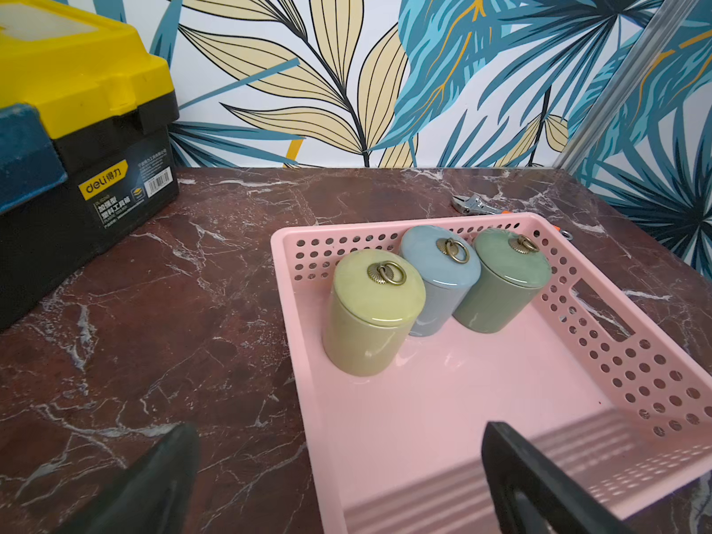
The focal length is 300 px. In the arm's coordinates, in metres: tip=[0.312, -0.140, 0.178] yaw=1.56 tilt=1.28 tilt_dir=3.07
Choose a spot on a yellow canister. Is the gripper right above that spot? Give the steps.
Yellow canister: pixel (376, 314)
Where the gripper would land: (293, 523)
Error right in the image ≈ 0.043 m
Error up in the image ≈ 0.105 m
Image right, in the arm's axes = (cos(yaw), sin(yaw)) = (cos(1.56), sin(1.56)) = (0.011, 1.000)
Image up, in the arm's axes = (-sin(yaw), cos(yaw)) = (-1.000, 0.011)
Move = error right × image right + error up × image up = 0.043 × (0.011, 1.000) + 0.105 × (-1.000, 0.011) = (-0.105, 0.044) m
Target = tip + move = (0.312, -0.140) + (-0.105, 0.044) = (0.207, -0.096) m
Length of the move = √((-0.105)² + 0.044²) = 0.114 m
Lined up (within 0.02 m)? 0.114 ≥ 0.02, so no
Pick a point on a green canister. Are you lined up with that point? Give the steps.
Green canister: pixel (499, 281)
Where the gripper would land: (293, 523)
Error right in the image ≈ 0.175 m
Error up in the image ≈ 0.167 m
Image right, in the arm's axes = (cos(yaw), sin(yaw)) = (cos(1.56), sin(1.56)) = (0.011, 1.000)
Image up, in the arm's axes = (-sin(yaw), cos(yaw)) = (-1.000, 0.011)
Move = error right × image right + error up × image up = 0.175 × (0.011, 1.000) + 0.167 × (-1.000, 0.011) = (-0.165, 0.177) m
Target = tip + move = (0.312, -0.140) + (-0.165, 0.177) = (0.147, 0.037) m
Length of the move = √((-0.165)² + 0.177²) = 0.242 m
Lined up (within 0.02 m)? 0.242 ≥ 0.02, so no
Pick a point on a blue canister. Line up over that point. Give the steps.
Blue canister: pixel (440, 278)
Where the gripper would land: (293, 523)
Error right in the image ≈ 0.106 m
Error up in the image ≈ 0.151 m
Image right, in the arm's axes = (cos(yaw), sin(yaw)) = (cos(1.56), sin(1.56)) = (0.011, 1.000)
Image up, in the arm's axes = (-sin(yaw), cos(yaw)) = (-1.000, 0.011)
Move = error right × image right + error up × image up = 0.106 × (0.011, 1.000) + 0.151 × (-1.000, 0.011) = (-0.150, 0.108) m
Target = tip + move = (0.312, -0.140) + (-0.150, 0.108) = (0.162, -0.032) m
Length of the move = √((-0.150)² + 0.108²) = 0.185 m
Lined up to begin with (within 0.02 m)? 0.185 ≥ 0.02, so no
